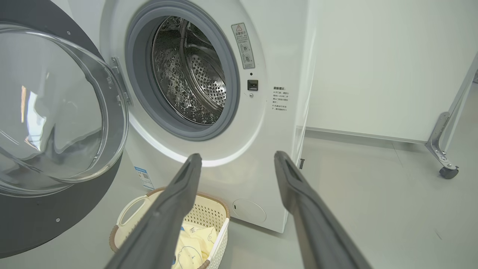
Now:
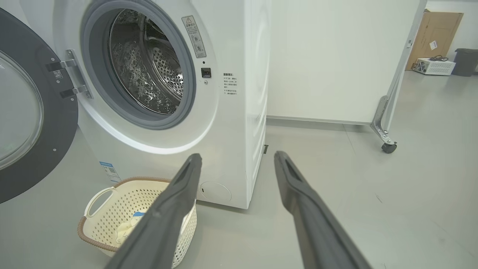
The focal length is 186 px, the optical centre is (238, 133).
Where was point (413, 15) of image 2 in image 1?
out of view
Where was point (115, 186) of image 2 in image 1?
[148, 195]
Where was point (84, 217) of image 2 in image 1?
[116, 226]
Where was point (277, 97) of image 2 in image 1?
[316, 107]
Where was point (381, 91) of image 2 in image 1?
[441, 107]
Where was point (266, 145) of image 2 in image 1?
[302, 159]
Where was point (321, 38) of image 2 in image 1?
[372, 45]
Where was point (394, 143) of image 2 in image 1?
[456, 168]
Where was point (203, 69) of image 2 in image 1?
[249, 81]
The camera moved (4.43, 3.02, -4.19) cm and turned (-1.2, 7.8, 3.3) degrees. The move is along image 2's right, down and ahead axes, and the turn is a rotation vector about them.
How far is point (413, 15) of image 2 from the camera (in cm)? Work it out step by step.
In image 1: out of view, so can't triangulate
Depth by eye ≈ 74.9 cm
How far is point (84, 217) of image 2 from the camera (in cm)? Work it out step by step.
In image 1: (116, 226)
Lens distortion: too large to triangulate
Depth by eye ≈ 47.3 cm
